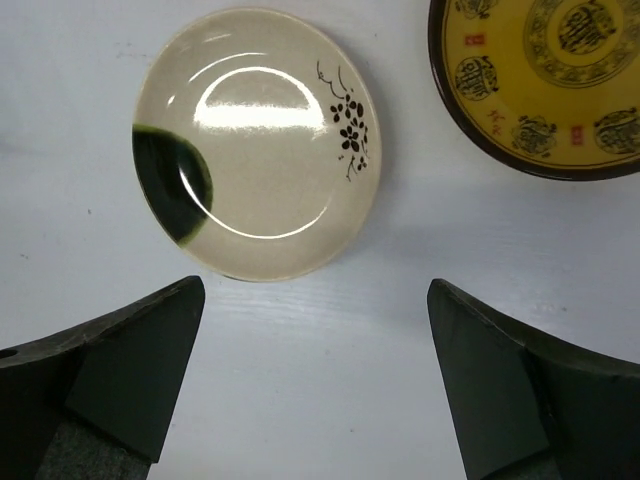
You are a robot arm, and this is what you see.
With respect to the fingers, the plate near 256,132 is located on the left.
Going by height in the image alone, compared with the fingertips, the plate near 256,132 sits higher.
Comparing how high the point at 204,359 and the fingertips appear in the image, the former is lower.
